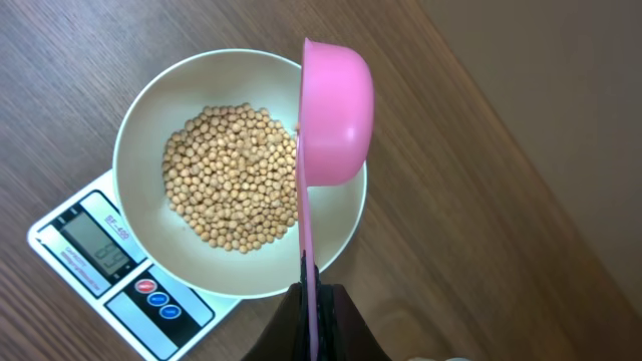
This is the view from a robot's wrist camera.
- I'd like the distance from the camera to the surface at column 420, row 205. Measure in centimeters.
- It's about 38.3 cm away.
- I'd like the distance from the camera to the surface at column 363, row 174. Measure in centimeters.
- It's about 24.5 cm away.
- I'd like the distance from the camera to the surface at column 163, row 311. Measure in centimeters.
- It's about 26.1 cm away.
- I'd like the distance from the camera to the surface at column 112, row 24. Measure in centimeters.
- It's about 29.1 cm away.
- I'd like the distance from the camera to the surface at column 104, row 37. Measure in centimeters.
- It's about 28.7 cm away.
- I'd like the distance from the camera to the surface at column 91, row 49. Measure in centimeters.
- It's about 28.2 cm away.
